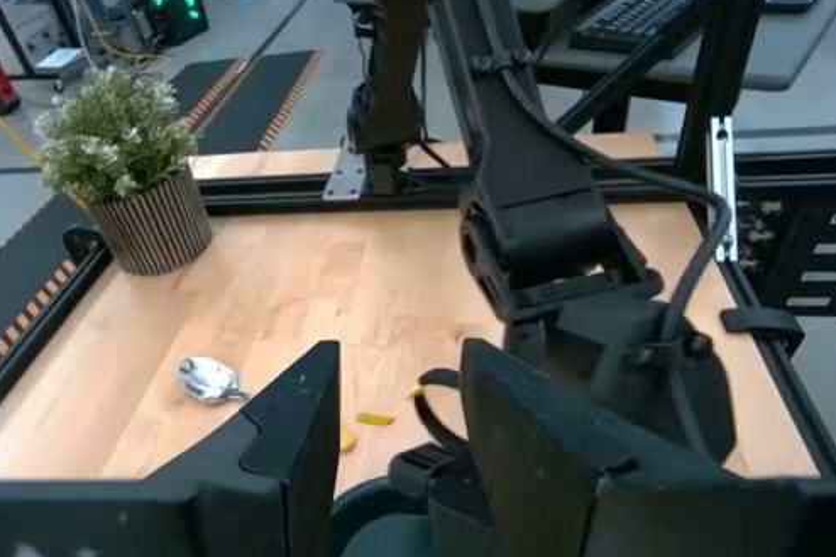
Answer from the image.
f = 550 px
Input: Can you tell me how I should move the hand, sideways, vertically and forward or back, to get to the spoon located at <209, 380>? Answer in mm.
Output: 147 left; 216 down; 357 forward
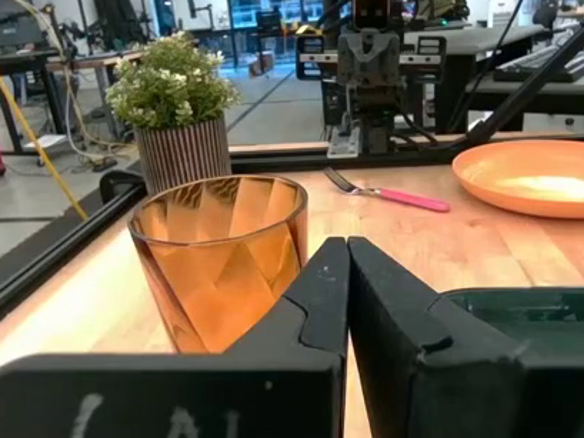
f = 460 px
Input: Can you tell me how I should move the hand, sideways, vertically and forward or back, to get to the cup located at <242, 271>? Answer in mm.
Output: 38 left; 49 down; 80 forward
